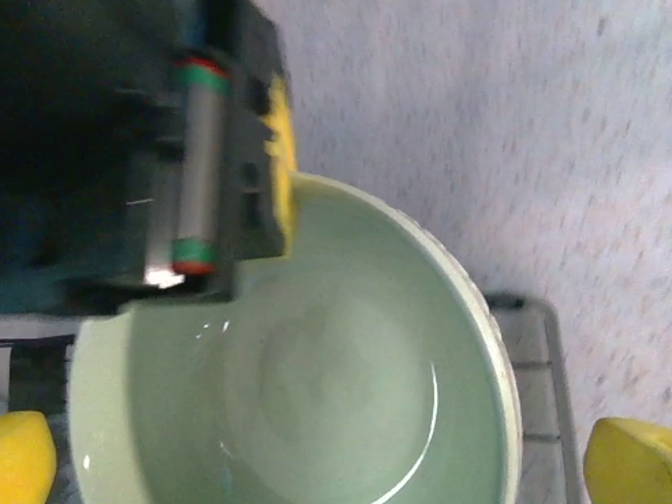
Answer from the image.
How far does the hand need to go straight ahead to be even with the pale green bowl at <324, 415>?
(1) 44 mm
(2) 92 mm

(2) 92 mm

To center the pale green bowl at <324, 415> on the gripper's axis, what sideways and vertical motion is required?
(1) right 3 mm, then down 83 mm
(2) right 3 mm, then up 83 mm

(1) right 3 mm, then down 83 mm

